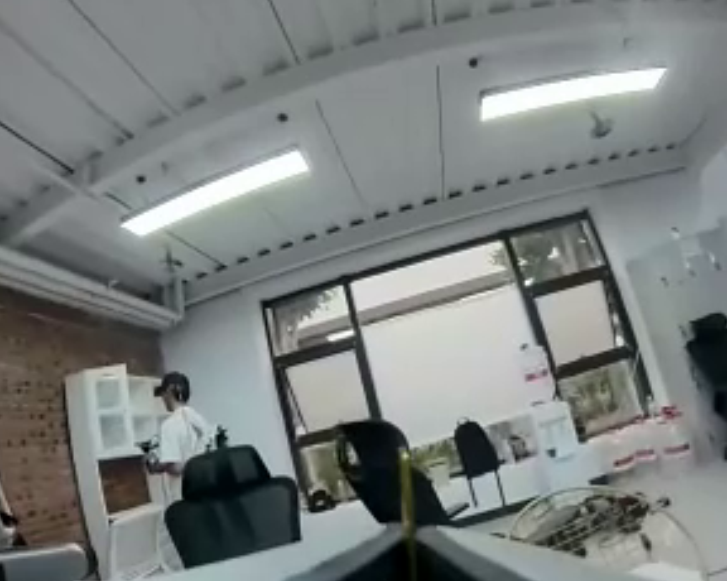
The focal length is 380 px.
Estimate the distance between the camera and the surface at x=117, y=562.
5.5 feet.
Estimate the distance between the camera and the surface at x=703, y=130.
10.0 feet.
Estimate the distance between the camera and the surface at x=599, y=18.
5.8 feet.
Estimate the distance between the camera and the surface at x=488, y=400.
11.7 feet.
